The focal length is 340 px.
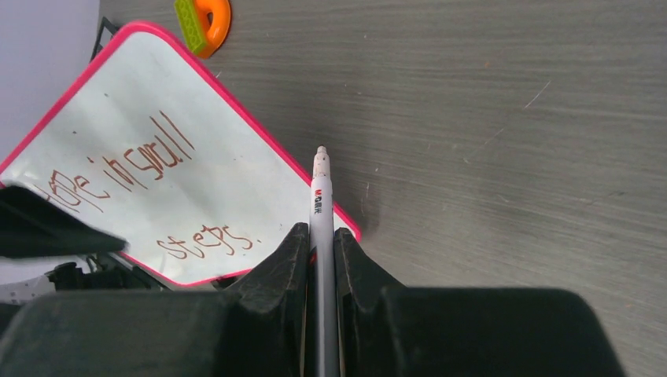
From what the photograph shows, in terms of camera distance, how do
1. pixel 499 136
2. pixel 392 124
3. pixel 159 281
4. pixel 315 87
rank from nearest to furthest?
pixel 499 136, pixel 392 124, pixel 315 87, pixel 159 281

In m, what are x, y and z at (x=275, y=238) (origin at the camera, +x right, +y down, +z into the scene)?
(-0.061, 0.052, 0.386)

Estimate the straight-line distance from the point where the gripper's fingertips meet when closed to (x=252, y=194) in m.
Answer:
0.20

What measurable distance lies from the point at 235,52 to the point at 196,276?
0.34m

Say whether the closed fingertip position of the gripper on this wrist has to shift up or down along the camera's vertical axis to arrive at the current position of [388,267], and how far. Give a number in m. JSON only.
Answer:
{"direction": "down", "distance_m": 0.064}

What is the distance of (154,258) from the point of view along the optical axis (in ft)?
1.58

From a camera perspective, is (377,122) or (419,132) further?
(377,122)

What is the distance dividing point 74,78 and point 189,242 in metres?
0.65

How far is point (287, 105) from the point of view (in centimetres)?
44.7

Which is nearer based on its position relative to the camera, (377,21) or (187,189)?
(187,189)

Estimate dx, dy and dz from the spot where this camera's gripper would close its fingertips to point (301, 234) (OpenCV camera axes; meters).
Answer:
(-0.008, -0.002, -0.019)

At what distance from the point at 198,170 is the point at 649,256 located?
0.38m

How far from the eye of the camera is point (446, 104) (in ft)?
1.11

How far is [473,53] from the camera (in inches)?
12.73

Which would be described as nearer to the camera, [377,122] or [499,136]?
[499,136]

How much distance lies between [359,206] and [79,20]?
823 millimetres

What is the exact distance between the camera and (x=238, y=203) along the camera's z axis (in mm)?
349

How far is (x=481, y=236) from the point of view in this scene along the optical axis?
0.32 metres

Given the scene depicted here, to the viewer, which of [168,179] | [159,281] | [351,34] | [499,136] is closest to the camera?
[499,136]

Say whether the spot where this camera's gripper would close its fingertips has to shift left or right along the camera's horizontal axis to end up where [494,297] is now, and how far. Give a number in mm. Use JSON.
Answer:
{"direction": "right", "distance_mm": 20}

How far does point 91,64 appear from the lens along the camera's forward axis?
24.8cm

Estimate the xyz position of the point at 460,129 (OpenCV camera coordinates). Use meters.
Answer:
(0.128, -0.061, 0.330)

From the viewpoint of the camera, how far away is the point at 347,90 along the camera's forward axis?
0.40 meters

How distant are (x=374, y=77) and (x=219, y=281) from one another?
364mm

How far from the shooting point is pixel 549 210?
291 millimetres

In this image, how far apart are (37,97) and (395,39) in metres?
0.81

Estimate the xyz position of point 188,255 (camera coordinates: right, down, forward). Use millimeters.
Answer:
(-190, 85, 458)
